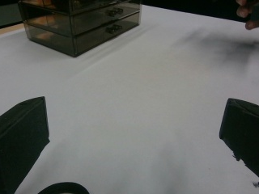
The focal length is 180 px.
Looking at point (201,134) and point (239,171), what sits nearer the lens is point (239,171).
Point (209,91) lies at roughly 24.7 cm from the camera.
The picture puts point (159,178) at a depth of 14.6 cm.
